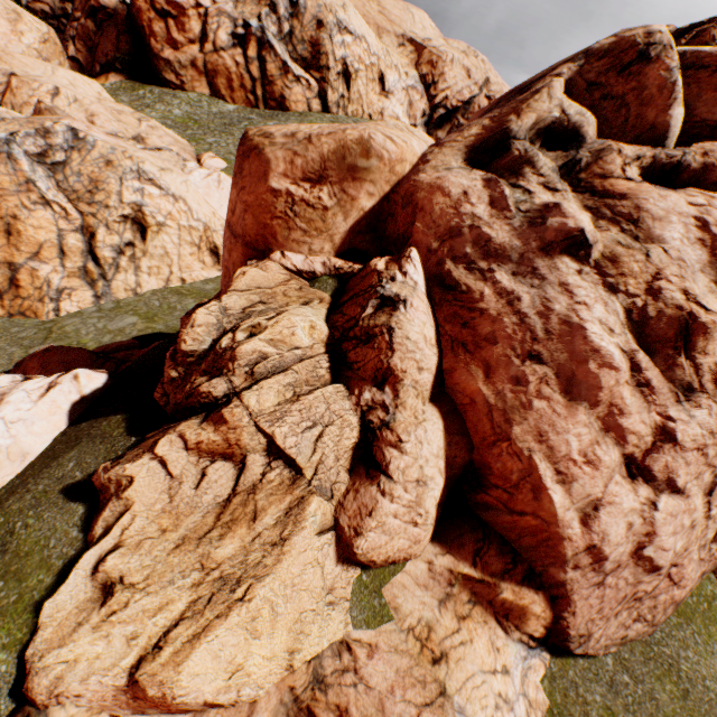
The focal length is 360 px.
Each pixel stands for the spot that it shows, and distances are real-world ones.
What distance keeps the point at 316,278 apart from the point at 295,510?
4570 mm

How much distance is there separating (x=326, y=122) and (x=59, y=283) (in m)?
43.7

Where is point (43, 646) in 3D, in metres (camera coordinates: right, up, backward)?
(-3.98, -3.64, -4.53)

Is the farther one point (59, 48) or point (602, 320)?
point (59, 48)

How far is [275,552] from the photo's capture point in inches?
205

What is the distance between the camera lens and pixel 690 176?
6.98 metres

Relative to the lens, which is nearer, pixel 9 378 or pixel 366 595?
pixel 366 595

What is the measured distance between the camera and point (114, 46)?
48000 millimetres

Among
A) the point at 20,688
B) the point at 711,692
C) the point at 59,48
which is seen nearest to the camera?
the point at 20,688

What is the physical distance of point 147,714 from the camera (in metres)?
4.66

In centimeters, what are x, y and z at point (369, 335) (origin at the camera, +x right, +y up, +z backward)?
(19, 40, -630)

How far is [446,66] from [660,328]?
7562 centimetres

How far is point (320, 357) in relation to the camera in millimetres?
6500

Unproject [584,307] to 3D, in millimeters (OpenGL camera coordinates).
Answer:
(3645, 823, -5789)

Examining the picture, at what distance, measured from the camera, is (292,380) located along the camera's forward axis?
6.11 m

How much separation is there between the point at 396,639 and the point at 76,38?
250ft

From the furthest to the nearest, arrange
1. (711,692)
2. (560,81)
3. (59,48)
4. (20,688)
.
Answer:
(59,48), (560,81), (711,692), (20,688)

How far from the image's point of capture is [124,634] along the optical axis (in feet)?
15.2

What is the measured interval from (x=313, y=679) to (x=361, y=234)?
304 inches

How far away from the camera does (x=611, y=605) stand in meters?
5.53

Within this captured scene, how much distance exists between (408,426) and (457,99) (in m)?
77.6

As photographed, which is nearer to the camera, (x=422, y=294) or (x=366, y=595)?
(x=366, y=595)

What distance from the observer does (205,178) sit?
25.1 metres
